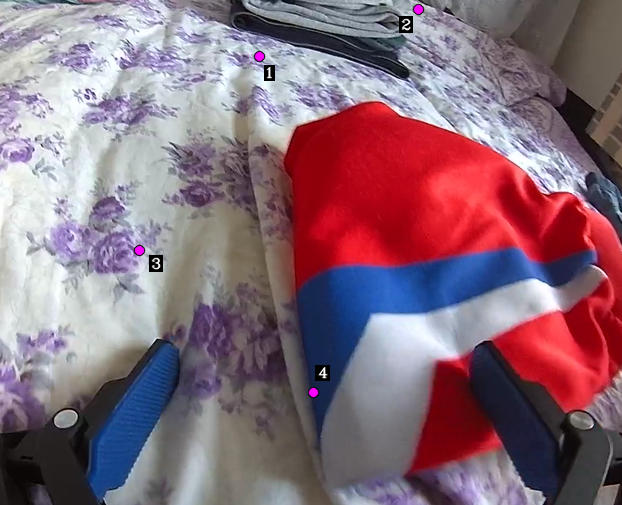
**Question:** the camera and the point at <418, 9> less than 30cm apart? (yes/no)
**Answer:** no

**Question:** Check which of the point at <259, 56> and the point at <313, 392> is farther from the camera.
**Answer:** the point at <259, 56>

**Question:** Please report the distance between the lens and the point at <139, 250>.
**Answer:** 12.6cm

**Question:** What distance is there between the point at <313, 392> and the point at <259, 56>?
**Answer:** 33.7cm

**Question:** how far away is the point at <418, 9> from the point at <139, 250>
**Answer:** 83.1cm

